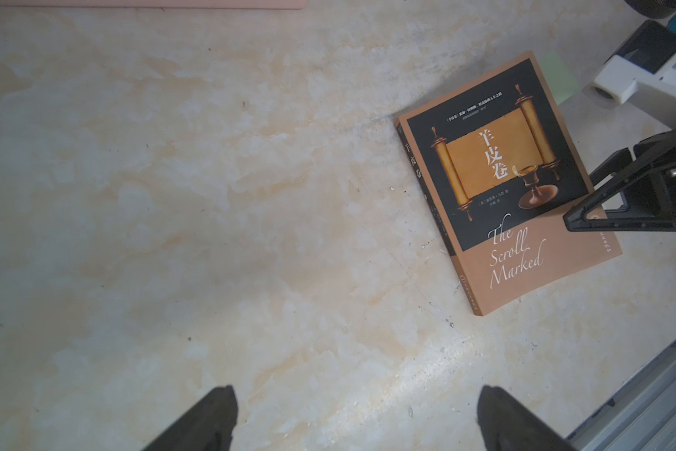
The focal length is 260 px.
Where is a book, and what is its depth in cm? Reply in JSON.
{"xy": [499, 170], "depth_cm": 25.7}
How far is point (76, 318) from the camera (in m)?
0.183
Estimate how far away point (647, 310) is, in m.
0.325
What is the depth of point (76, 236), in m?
0.189
